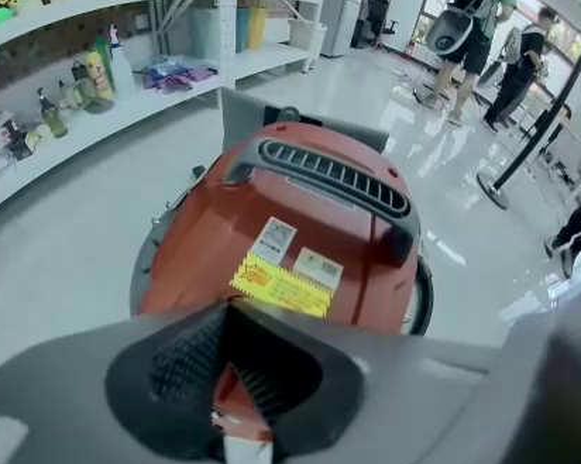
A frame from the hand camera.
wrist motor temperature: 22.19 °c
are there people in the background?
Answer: yes, there are people standing toward the top right.
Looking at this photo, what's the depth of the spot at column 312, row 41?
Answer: 1275 millimetres
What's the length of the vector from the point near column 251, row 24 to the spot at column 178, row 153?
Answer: 1068 millimetres
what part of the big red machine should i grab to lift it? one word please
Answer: handle
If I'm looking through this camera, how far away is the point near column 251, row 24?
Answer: 979 millimetres
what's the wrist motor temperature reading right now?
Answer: the wrist motor is reading 22.19 °c.
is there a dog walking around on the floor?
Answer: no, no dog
